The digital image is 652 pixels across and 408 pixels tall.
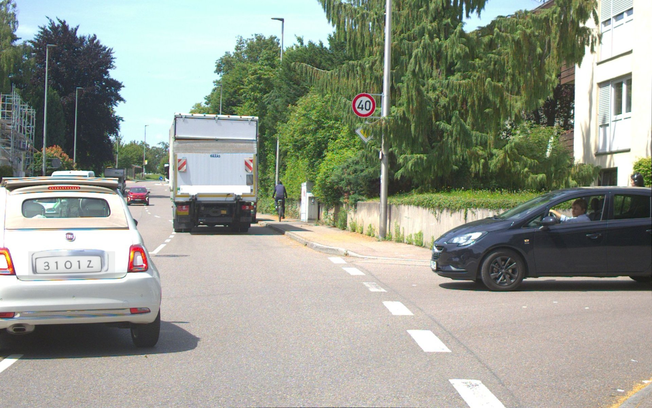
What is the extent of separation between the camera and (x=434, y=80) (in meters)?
31.6

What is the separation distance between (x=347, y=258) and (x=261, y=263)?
2.11 metres

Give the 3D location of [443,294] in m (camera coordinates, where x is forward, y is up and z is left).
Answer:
(16.21, -1.31, -1.67)

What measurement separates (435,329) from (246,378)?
144 inches

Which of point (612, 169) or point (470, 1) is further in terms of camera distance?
point (470, 1)

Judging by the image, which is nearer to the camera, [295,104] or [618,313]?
[618,313]

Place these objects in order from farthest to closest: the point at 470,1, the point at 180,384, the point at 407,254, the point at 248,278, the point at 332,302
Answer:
the point at 470,1
the point at 407,254
the point at 248,278
the point at 332,302
the point at 180,384

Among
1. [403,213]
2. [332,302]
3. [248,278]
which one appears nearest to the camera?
[332,302]

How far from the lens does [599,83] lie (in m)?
36.0

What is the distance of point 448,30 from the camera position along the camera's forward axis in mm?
31129

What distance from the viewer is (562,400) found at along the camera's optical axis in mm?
8356

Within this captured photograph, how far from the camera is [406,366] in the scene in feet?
32.0

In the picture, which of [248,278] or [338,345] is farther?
[248,278]

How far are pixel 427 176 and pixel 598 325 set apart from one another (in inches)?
665

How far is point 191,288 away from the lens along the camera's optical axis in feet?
54.8

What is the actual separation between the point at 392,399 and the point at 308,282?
32.1 feet

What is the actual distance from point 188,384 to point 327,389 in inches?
41.3

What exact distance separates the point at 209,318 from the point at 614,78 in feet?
79.9

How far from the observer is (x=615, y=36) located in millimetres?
35062

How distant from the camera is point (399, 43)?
3318 cm

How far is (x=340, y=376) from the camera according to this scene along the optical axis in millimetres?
9110

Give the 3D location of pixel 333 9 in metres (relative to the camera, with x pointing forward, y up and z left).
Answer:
(34.67, 5.62, -0.28)

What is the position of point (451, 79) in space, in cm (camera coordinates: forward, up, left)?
(3098, 319, -341)
